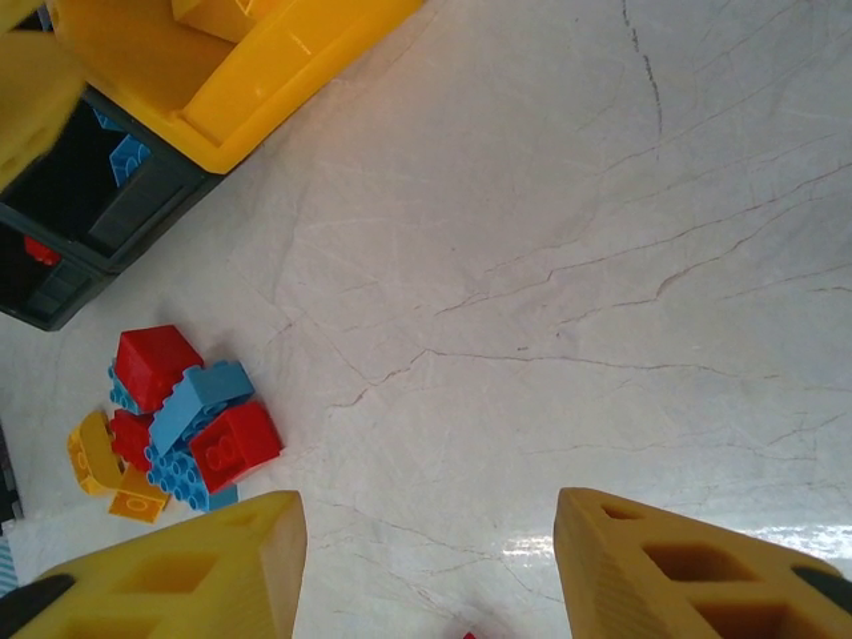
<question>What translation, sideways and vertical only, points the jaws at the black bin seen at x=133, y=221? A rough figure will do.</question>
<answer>149 mm to the left and 1 mm up, roughly.</answer>
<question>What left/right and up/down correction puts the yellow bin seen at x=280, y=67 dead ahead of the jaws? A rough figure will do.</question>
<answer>Jog 53 mm to the left and 72 mm up.</answer>
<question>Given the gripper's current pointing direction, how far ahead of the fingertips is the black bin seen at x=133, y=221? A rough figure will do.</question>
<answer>193 mm more.</answer>
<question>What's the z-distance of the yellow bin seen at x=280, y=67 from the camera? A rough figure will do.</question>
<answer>I'd estimate 188 mm.</answer>
